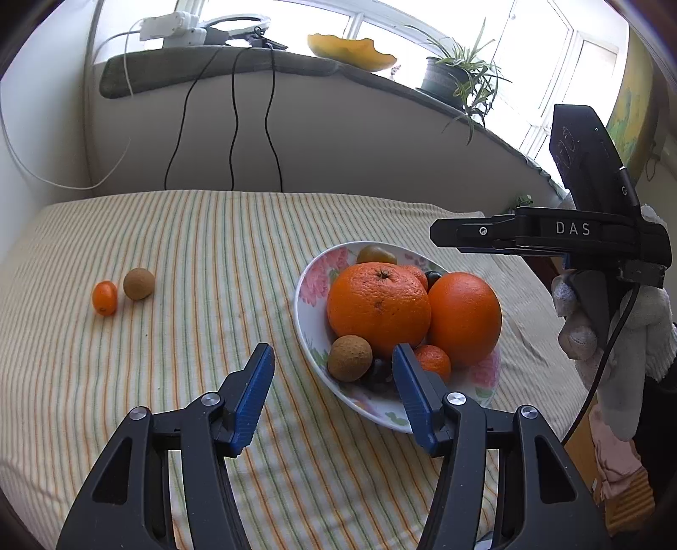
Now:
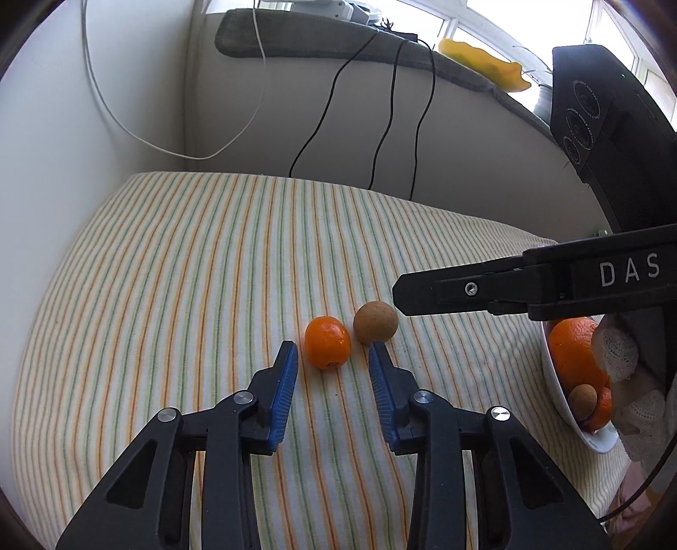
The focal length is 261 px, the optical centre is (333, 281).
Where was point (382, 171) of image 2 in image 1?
[243, 169]
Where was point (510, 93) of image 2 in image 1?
[373, 71]
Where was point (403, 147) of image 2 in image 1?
[257, 143]
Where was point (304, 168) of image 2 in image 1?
[174, 179]
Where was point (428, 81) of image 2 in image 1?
[268, 79]
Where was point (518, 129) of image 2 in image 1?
[384, 101]
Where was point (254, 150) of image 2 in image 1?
[136, 172]
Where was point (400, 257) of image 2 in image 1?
[189, 236]
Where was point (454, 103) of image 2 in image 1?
[300, 91]
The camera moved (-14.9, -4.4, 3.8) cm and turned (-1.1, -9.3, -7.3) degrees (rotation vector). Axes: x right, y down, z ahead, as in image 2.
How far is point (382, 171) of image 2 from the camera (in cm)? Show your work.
Match in image 1: (243, 169)
Lens distortion: too large to triangulate
Depth by eye ≈ 39.9 cm
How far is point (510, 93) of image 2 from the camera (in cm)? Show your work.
Match in image 1: (373, 71)
Lens distortion: too large to triangulate
Depth by eye ≈ 30.3 cm
